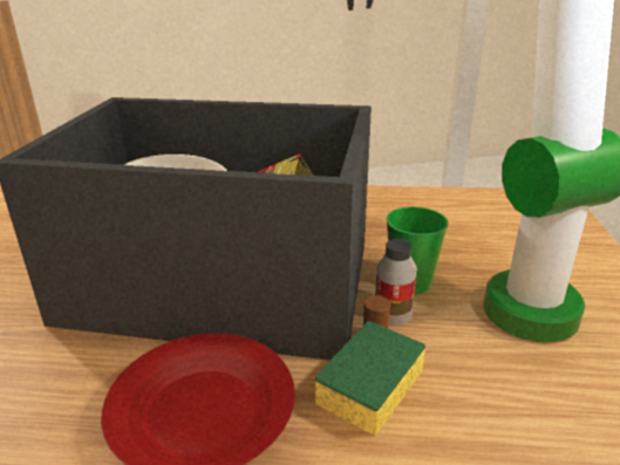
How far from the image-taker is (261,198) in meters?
0.52

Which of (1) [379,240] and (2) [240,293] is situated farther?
(1) [379,240]

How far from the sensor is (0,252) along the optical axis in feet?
2.69

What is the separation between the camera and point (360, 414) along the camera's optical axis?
51.7cm

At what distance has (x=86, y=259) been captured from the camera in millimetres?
600

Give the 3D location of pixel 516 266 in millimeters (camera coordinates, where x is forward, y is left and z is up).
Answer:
(640, -243, -40)

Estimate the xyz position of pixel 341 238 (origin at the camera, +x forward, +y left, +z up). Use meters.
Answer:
(0.531, -0.031, -0.006)

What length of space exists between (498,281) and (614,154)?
0.20 m

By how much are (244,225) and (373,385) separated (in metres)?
0.20

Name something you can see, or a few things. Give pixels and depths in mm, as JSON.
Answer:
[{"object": "bottle", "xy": [397, 280], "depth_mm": 633}, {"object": "sponge", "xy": [369, 376], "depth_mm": 536}, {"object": "cup", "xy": [421, 244], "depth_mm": 671}, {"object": "plate", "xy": [197, 407], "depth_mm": 546}]

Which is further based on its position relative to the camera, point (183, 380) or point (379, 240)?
point (379, 240)

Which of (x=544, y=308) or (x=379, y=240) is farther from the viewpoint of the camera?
(x=379, y=240)

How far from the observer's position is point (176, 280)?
59.3 cm

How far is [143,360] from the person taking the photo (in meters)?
0.58

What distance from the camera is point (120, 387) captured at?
54.8 cm

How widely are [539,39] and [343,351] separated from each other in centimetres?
37.6

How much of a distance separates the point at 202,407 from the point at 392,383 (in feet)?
0.63

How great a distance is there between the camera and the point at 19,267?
78.3 cm
